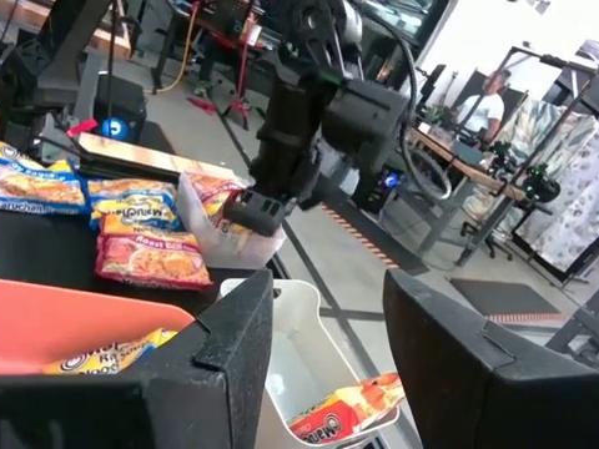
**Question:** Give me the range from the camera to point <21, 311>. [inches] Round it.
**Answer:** 13 in

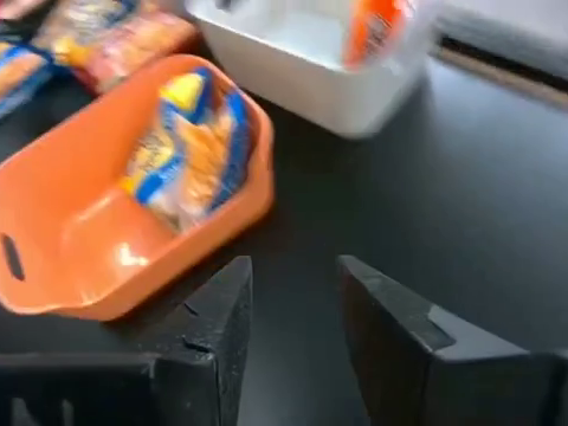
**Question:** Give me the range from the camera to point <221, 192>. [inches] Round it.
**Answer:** 11 in

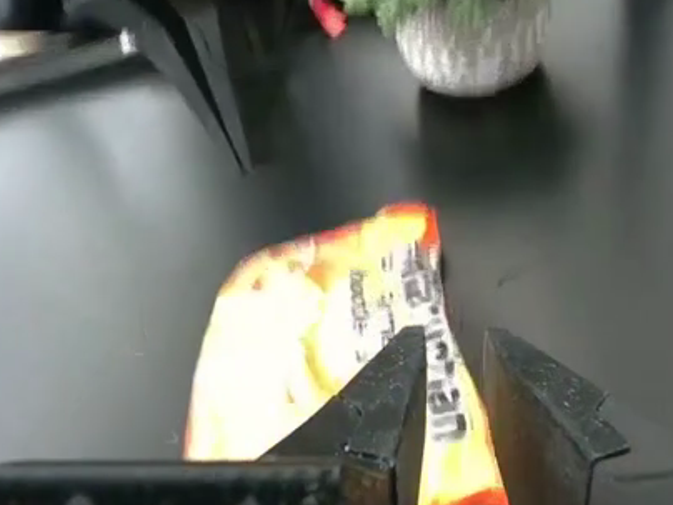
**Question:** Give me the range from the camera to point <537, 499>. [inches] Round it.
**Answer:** 3 in

